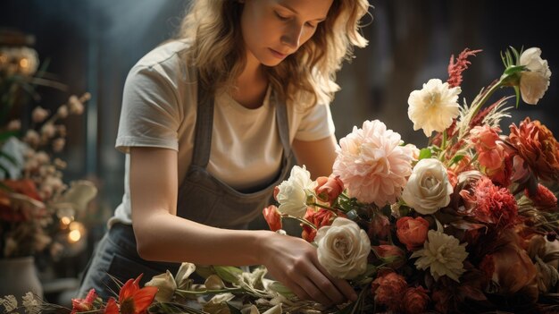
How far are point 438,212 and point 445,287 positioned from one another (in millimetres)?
104

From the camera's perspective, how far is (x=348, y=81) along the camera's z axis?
2.73m

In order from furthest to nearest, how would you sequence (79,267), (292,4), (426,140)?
(79,267) → (426,140) → (292,4)

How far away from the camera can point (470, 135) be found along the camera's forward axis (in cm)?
101

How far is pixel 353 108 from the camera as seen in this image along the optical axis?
2.73 m

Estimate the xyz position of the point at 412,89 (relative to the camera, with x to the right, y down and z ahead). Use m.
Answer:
(0.52, -0.27, 2.64)

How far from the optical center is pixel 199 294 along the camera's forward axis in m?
1.07

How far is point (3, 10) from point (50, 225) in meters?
1.78

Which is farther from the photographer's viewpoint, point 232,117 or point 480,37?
point 480,37

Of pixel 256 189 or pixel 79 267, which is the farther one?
pixel 79 267

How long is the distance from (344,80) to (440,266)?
1.91 m

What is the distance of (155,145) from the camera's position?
4.13ft

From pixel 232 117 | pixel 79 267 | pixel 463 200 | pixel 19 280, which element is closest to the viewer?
pixel 463 200

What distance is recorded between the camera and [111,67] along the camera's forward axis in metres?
3.44

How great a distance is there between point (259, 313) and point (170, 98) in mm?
522

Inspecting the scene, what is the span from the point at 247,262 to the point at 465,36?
1709mm

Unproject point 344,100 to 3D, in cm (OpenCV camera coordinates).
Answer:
(26, -23, 273)

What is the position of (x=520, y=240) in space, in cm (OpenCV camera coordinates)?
(35, 12, 97)

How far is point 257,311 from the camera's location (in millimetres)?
984

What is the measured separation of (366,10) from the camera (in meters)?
1.51

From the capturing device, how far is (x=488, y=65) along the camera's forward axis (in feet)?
7.88

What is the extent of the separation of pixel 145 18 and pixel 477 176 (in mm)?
2515

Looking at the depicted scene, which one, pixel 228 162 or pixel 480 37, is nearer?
pixel 228 162
